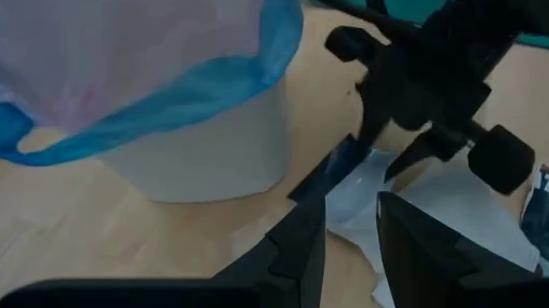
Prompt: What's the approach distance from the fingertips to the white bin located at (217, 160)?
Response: Approximately 0.141 m.

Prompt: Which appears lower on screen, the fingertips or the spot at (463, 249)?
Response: The spot at (463, 249).

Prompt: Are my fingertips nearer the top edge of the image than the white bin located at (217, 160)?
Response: No.

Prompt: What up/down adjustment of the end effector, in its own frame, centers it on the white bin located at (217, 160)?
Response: Down by 0.041 m.

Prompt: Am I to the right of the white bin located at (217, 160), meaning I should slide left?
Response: Yes.

